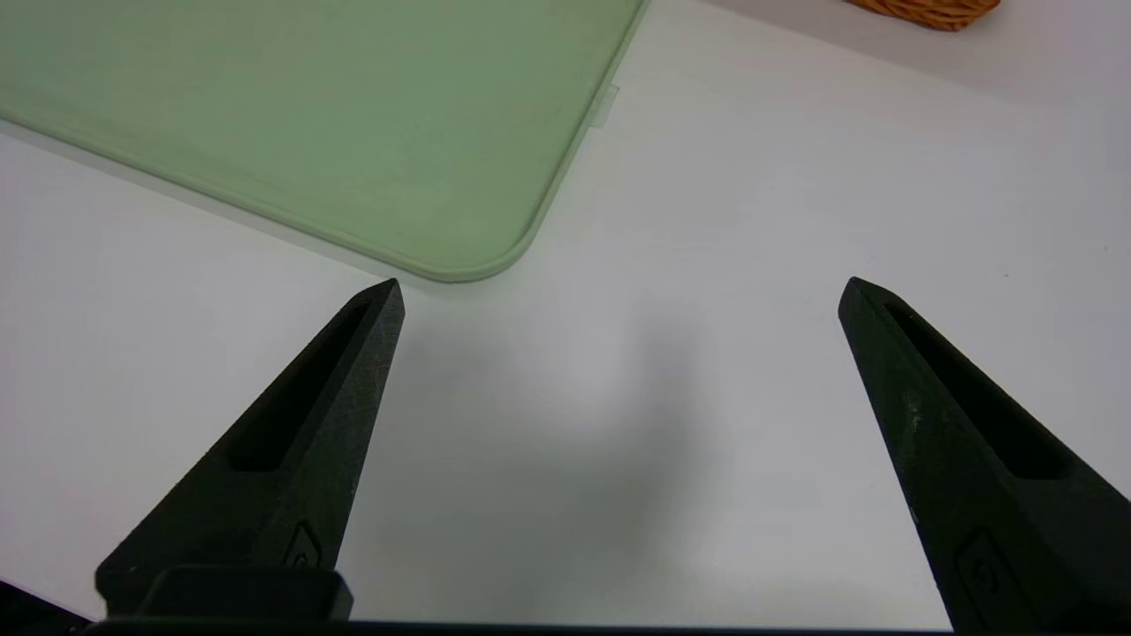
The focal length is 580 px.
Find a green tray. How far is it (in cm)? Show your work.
Pixel: (371, 117)
Endpoints: (63, 140), (580, 140)
Size in the image = 580 − 63 = 517 px
True size ≈ 22.4 cm
Depth = focal length × true size / size in the image = 580 × 22.4 / 517 = 25.1 cm
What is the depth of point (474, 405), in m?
0.211
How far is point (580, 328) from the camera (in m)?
0.228
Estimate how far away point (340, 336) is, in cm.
10.2
